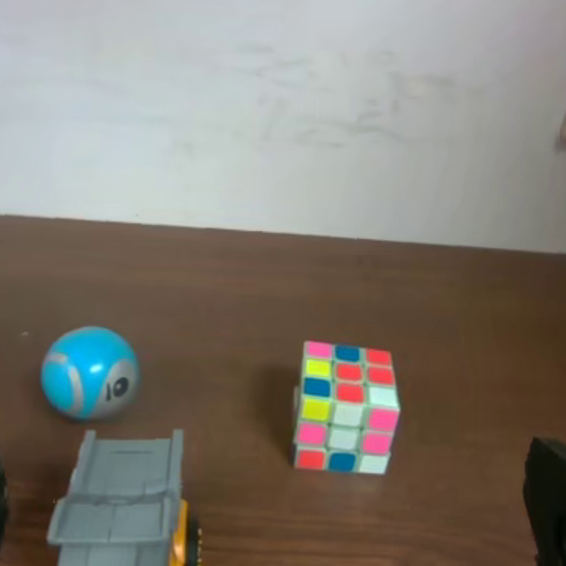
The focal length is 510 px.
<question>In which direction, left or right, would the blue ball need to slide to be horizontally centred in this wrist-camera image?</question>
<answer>right</answer>
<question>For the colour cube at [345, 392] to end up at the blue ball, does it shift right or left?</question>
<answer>left</answer>
